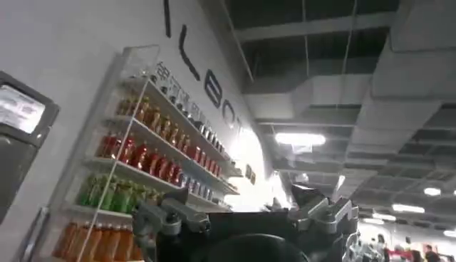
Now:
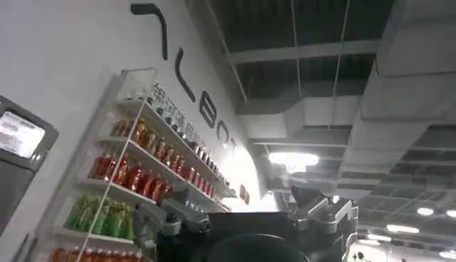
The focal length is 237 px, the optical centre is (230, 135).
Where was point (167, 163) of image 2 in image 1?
[173, 142]
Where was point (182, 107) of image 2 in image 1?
[186, 86]
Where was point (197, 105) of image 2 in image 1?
[202, 84]
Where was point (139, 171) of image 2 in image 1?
[145, 149]
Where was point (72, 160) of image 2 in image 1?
[78, 139]
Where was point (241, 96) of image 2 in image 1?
[248, 75]
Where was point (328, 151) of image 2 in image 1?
[335, 131]
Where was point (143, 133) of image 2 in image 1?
[148, 112]
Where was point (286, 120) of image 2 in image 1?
[293, 100]
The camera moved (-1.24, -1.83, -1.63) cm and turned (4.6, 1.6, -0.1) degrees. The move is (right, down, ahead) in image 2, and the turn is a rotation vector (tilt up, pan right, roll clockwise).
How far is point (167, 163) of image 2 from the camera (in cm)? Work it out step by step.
Same point in image 1: (173, 142)
Lens distortion: small
Without the rotation = (173, 142) rotated by (-4.6, -1.6, 0.1) degrees = (166, 161)
Parallax in y = 161 - 163 = -2 px, too small to triangulate
Depth ≈ 211.0 cm
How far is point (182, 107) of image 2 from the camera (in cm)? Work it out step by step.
Same point in image 1: (186, 86)
Lens distortion: small
Without the rotation = (186, 86) rotated by (-4.6, -1.6, 0.1) degrees = (180, 105)
Parallax in x = 180 - 182 = -2 px, too small to triangulate
Depth ≈ 293.8 cm
